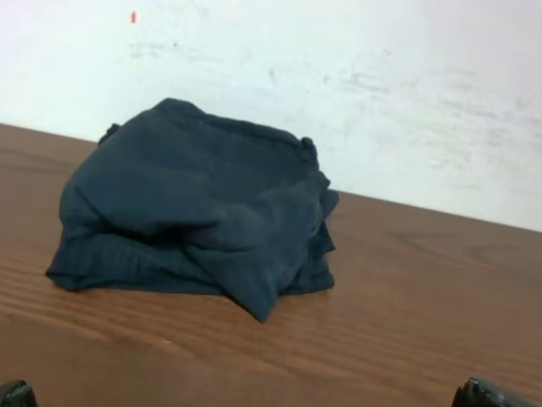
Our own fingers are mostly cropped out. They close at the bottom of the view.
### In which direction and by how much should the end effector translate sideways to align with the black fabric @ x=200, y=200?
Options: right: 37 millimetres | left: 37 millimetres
left: 37 millimetres

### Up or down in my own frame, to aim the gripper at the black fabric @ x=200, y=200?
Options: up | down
down

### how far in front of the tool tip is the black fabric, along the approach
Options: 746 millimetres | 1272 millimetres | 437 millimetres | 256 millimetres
256 millimetres

